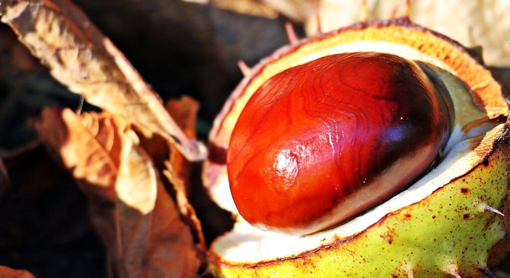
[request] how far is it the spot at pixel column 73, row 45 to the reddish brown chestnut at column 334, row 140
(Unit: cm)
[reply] 5 cm
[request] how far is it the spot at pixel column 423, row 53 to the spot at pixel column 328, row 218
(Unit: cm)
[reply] 3 cm
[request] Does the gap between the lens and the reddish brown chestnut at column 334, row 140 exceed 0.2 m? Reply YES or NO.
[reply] NO
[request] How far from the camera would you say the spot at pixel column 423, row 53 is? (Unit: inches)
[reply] 4 in
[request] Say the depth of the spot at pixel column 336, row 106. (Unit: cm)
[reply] 10 cm
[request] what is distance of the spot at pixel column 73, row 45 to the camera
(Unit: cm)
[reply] 12 cm
